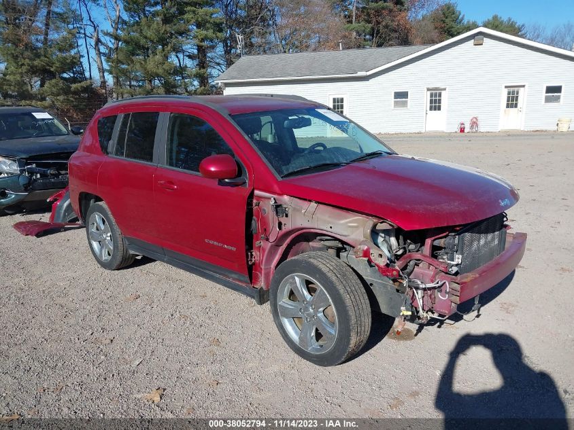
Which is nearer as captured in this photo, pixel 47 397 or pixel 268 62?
pixel 47 397

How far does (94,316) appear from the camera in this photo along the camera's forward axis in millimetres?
4565

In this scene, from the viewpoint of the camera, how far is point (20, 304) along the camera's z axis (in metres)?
4.87

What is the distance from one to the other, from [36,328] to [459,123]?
24.3 meters

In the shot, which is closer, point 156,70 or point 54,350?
point 54,350

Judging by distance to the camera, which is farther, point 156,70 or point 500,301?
point 156,70

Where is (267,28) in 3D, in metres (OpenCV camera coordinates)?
(-1.81, -17.36, 44.84)

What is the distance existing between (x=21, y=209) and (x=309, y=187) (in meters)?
7.67

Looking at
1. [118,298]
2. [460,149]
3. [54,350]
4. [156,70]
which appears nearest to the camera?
[54,350]

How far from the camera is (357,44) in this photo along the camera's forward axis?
4550 centimetres

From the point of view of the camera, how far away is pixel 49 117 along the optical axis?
10207 mm

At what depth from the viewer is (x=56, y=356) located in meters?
3.88

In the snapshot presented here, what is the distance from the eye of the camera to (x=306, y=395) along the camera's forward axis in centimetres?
331

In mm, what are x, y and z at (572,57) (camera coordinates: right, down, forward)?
(13495, -7445, 22728)

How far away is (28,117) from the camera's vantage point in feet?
32.4

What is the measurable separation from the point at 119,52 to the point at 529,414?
35.6 meters

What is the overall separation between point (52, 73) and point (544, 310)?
37321 mm

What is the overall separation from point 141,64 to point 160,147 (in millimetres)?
31306

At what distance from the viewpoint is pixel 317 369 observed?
3600 mm

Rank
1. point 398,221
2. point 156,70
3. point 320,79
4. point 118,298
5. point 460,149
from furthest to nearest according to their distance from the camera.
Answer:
point 156,70 > point 320,79 > point 460,149 > point 118,298 > point 398,221

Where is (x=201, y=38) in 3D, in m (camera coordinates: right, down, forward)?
(-6.20, -12.84, 34.96)

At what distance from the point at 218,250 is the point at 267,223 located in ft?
2.07

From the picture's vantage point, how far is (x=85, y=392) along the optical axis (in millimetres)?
3395
